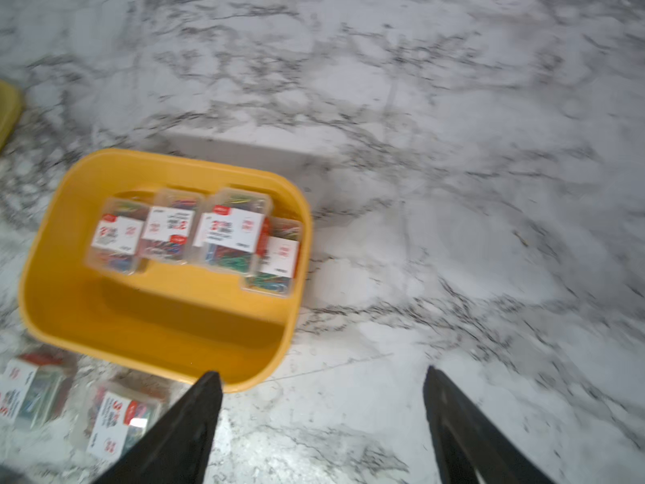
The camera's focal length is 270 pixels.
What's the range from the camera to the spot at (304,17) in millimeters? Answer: 346 mm
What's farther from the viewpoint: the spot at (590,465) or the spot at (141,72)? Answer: The spot at (141,72)
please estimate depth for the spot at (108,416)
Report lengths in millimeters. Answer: 249 mm
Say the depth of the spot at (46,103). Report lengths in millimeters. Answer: 359 mm
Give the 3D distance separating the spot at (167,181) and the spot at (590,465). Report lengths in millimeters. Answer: 440 mm
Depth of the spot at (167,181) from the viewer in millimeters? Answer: 273 mm
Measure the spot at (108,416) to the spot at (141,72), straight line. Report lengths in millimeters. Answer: 374 mm
